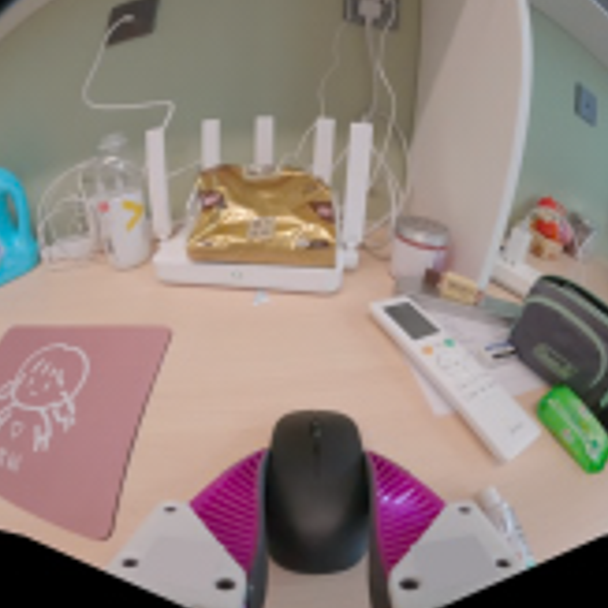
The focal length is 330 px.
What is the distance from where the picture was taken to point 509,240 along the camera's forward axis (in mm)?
403

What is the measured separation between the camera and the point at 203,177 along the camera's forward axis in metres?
0.328

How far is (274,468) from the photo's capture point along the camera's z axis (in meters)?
0.127

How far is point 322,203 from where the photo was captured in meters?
0.308

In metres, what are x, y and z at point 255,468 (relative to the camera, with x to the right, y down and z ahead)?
(-0.021, 0.070, 0.127)

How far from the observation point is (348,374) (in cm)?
26.0

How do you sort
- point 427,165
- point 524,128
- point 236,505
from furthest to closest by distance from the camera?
point 427,165 → point 524,128 → point 236,505

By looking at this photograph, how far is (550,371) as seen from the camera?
232 mm

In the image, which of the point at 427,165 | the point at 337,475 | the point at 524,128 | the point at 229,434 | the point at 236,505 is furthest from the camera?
the point at 427,165

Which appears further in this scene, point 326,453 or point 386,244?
point 386,244

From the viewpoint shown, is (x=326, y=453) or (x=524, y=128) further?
(x=524, y=128)

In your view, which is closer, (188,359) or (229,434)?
(229,434)

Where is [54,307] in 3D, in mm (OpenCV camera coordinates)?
(-321, -5, 327)

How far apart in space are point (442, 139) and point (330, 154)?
0.529 ft

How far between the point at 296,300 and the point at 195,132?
31.9 centimetres

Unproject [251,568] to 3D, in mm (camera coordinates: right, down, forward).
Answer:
(-15, 69, 64)

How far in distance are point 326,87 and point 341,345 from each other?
392 millimetres

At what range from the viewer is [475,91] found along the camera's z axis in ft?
0.938

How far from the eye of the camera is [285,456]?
0.429ft

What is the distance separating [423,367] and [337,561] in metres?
0.178

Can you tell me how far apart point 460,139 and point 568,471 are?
38.5cm

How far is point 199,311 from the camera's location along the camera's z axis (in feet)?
1.068

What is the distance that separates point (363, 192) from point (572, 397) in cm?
29.6
